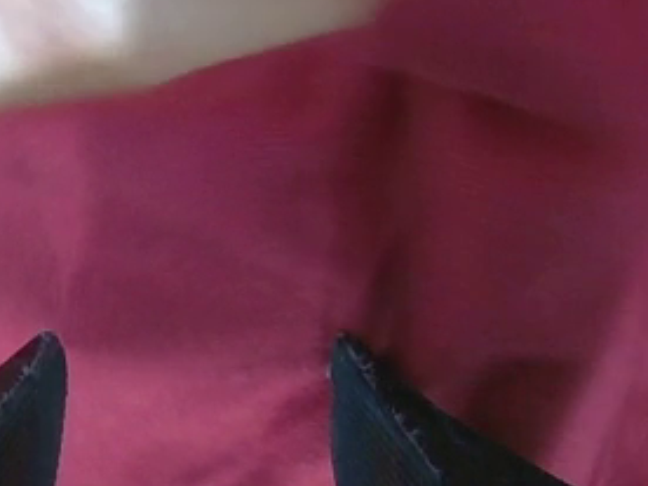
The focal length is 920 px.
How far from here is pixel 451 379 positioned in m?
0.145

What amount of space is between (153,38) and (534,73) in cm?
4.8

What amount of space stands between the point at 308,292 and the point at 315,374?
0.060ft

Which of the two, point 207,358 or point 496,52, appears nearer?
point 496,52

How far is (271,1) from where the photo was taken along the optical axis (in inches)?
4.44

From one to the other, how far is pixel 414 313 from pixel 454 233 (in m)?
0.016

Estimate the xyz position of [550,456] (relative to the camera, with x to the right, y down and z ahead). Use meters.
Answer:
(0.035, 0.034, 0.150)

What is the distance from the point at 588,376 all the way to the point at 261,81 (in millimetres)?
65

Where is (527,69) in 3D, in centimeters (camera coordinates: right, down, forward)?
(2.4, -2.1, 11.3)

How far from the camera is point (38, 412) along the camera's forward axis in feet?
0.400

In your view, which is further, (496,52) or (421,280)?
(421,280)

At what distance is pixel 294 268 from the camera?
0.458 feet

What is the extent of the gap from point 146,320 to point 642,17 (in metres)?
0.085

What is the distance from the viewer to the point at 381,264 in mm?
137

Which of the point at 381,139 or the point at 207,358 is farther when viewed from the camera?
the point at 207,358

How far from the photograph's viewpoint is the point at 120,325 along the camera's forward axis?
0.150m

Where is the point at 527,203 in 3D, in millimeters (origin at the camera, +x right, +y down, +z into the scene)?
(26, -5, 124)

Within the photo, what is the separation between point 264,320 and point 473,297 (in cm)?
3.4

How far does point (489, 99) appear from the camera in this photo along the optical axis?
0.384 feet

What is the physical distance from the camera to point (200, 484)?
0.175 meters

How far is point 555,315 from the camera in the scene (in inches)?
5.27
